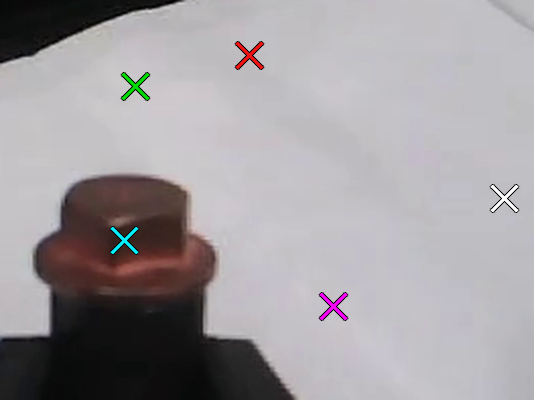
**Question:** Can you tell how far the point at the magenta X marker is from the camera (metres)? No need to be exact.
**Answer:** 0.45

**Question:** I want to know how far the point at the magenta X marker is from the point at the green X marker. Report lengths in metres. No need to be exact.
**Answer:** 0.15

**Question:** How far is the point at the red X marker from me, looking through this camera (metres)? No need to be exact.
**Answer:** 0.56

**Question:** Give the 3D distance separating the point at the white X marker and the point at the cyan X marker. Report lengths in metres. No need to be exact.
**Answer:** 0.48

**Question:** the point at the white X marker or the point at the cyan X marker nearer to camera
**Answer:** point at the cyan X marker

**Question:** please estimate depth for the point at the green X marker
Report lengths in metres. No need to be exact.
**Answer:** 0.50

